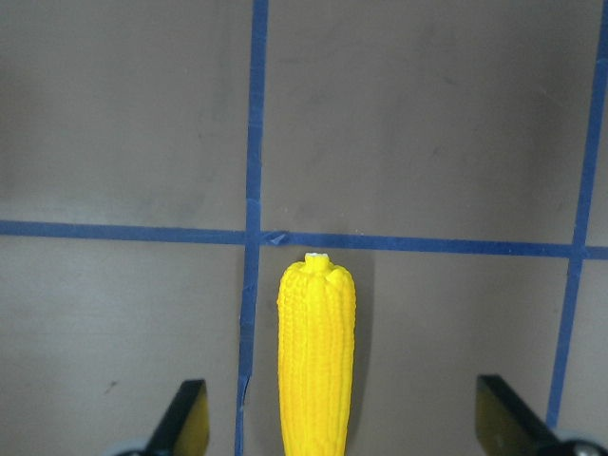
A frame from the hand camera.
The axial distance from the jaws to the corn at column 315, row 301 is 104 millimetres.
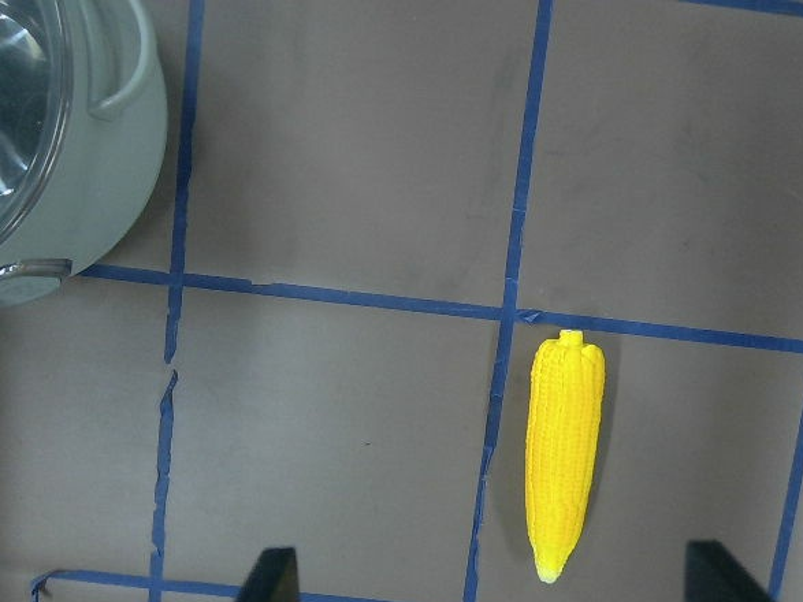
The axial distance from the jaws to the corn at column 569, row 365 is 268 millimetres.
